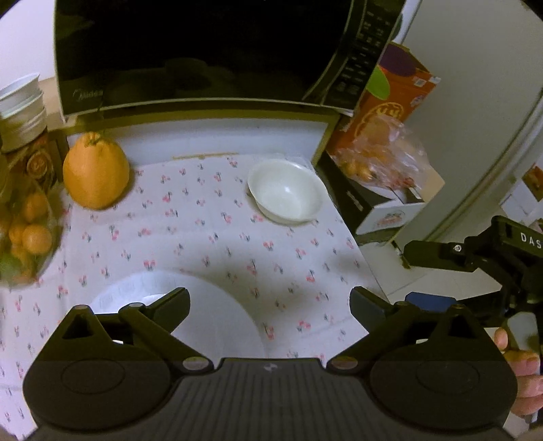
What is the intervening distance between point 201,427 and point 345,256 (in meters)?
0.321

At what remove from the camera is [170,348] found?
66 mm

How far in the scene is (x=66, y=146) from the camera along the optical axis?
0.265 meters

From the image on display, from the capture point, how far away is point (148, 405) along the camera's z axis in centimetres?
4.0

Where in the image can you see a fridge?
[475,102]

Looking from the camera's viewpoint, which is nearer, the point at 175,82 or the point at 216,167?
the point at 175,82

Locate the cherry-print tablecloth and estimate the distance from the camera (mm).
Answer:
(210, 237), 300 mm

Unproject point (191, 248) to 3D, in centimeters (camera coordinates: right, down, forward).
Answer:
(-9.1, 2.1, 28.5)

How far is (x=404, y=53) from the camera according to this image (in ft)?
0.985

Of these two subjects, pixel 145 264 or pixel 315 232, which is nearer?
pixel 145 264

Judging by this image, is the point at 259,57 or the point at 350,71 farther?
the point at 350,71

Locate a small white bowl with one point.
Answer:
(287, 192)

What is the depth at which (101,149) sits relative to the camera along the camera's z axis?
232 millimetres

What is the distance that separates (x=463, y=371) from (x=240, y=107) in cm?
39.6

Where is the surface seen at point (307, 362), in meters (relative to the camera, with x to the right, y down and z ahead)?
(0.010, 0.035, 0.059)

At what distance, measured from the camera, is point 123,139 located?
1.017 ft

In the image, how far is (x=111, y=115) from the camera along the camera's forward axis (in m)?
0.278

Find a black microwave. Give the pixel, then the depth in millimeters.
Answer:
[204,51], 218 millimeters

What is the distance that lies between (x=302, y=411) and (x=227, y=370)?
0.073ft

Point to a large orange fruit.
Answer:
(95, 176)

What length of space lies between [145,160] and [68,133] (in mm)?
136

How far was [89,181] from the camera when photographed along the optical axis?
0.231 meters
